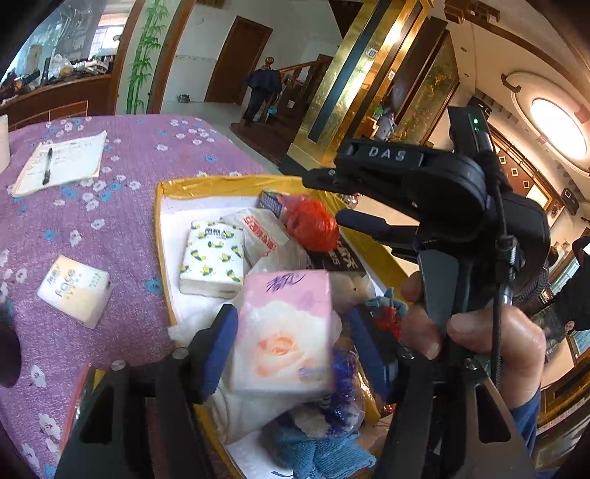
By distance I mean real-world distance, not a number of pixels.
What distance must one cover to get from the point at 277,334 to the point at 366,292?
108 millimetres

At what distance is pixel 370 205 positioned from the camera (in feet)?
8.554

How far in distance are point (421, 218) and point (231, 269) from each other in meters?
0.145

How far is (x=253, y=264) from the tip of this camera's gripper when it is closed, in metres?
0.083

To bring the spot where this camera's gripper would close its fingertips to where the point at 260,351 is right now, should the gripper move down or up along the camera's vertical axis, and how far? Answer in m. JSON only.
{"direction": "down", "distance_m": 0.021}

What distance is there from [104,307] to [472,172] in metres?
0.253

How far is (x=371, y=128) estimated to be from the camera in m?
2.001

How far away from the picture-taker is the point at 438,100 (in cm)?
288.3

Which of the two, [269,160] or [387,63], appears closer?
[387,63]

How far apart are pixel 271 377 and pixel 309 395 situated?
2.2 cm

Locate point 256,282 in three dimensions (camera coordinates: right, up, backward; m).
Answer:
(-0.025, -0.023, -0.148)

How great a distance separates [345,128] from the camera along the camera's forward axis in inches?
70.62

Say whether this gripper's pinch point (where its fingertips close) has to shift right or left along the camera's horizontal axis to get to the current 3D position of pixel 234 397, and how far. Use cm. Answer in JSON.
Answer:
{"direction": "left", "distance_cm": 3.3}

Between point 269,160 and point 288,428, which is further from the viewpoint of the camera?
point 269,160

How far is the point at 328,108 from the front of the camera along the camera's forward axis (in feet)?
5.690

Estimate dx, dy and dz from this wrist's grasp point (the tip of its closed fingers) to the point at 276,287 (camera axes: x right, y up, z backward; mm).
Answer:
(-11, 10, -13)

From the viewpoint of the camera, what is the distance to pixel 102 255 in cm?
16.0

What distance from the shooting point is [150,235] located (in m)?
0.203

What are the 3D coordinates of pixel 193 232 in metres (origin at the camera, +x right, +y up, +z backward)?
(-0.093, 0.015, -0.193)

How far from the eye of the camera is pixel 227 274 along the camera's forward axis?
17.6 centimetres

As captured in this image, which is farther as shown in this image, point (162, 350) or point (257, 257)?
point (257, 257)

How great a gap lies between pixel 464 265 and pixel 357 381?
0.093 metres

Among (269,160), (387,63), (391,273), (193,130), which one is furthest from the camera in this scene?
(269,160)

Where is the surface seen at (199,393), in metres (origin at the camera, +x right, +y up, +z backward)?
(-0.032, -0.049, -0.061)

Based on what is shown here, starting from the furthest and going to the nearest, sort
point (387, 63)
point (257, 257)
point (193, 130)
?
point (387, 63) → point (193, 130) → point (257, 257)

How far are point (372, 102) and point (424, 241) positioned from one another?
218.4cm

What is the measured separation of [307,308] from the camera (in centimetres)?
13.2
